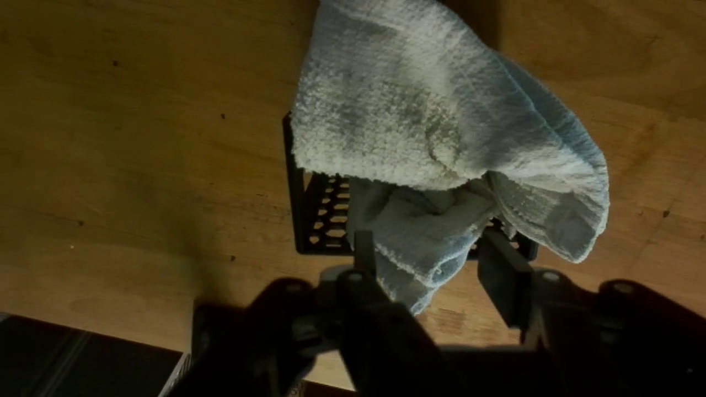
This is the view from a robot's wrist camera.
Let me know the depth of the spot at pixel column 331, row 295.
Looks like 4.9 in.
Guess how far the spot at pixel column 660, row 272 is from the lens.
Depth: 14.5 in.
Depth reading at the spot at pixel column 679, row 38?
It's roughly 11.2 in from the lens.
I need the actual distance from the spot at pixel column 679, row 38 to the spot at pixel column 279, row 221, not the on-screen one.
They're about 13.4 in apart.
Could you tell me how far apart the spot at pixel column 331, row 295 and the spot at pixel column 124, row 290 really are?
Roughly 15.7 in in a straight line.
